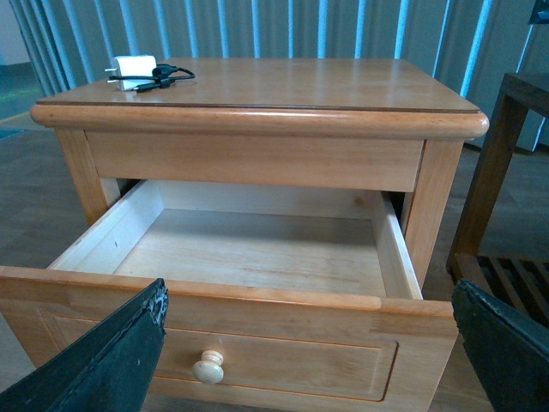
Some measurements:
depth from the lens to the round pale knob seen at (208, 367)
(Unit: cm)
26.5 cm from the camera.
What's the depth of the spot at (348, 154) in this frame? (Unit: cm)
Around 35.5 cm.
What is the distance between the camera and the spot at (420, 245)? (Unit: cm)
Estimated at 41.0 cm.
